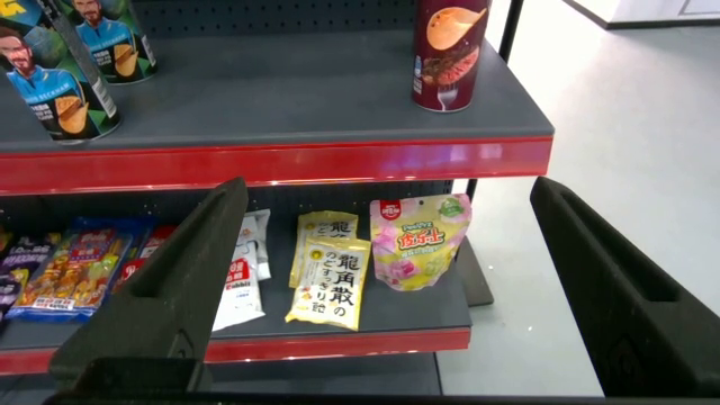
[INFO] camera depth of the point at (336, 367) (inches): 33.4
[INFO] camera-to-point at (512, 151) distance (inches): 14.6
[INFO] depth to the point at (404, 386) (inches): 34.5
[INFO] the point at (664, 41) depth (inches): 109.9
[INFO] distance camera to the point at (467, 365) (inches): 46.8
